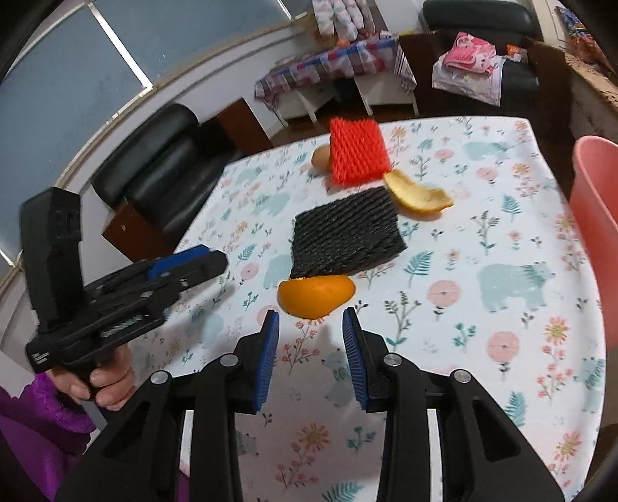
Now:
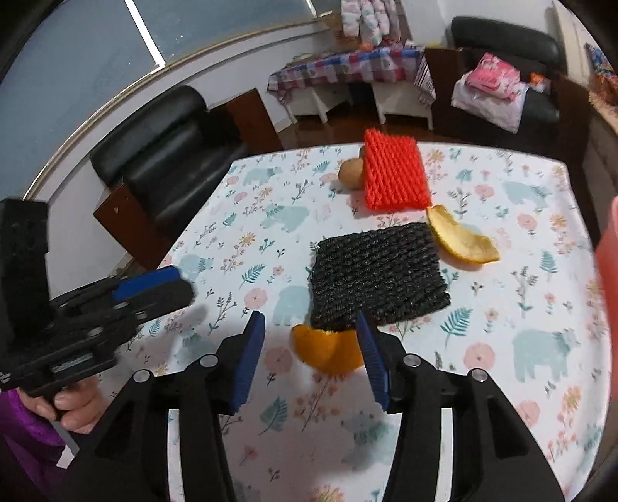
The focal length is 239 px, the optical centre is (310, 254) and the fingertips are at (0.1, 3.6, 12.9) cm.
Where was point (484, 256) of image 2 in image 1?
[438, 205]
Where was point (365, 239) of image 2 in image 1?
[332, 207]
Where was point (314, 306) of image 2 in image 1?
[294, 266]
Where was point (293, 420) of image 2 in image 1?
[281, 364]
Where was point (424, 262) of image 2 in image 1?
[384, 217]
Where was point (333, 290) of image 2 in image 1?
[309, 251]
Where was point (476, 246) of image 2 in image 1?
[433, 198]
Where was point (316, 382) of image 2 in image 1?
[299, 328]
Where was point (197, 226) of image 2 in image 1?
[199, 225]
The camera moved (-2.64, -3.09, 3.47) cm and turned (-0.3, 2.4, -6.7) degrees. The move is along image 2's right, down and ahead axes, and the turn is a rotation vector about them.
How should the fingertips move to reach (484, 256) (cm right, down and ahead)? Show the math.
In image 1: (438, 205)
Lens distortion: too large to triangulate
Depth by eye: about 14.2 cm
Right of the camera: about 12.9 cm
Down from the camera: about 0.2 cm
From the fingertips = (right, down, depth) - fingertips = (12.9, 0.2, 14.2) - (0.1, 3.6, 12.9) = (12.8, -3.4, 1.3) cm
If I closed now, would that point be between the fingertips? no
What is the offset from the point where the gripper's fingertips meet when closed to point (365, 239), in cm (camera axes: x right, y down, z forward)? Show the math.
In image 1: (332, 207)
Lens distortion: small
Without the rotation = (332, 207) rotated by (0.3, -2.4, 6.7) degrees = (327, 208)
Disparity in x = 327 - 365 = -38 px
Pixels from centre = 327 - 310 = 17 px
Depth = (focal length * move right - pixels from centre * move ahead) / disparity = (239 * (-2.64) - 17 * 3.47) / (-38) = (-630.96 - 58.99) / (-38) = -689.95 / (-38) = 18.2 cm
Right of the camera = (x - centre x) * depth / focal length = (365 - 310) * 18.2 / 239 = 4.2 cm
Down from the camera = (y - centre y) * depth / focal length = (239 - 254) * 18.2 / 239 = -1.1 cm
From the fingertips = (right, down, depth) - fingertips = (4.2, -1.1, 18.2) - (0.1, 3.6, 12.9) = (4.1, -4.7, 5.3) cm
If I closed now, would that point be between the fingertips? no
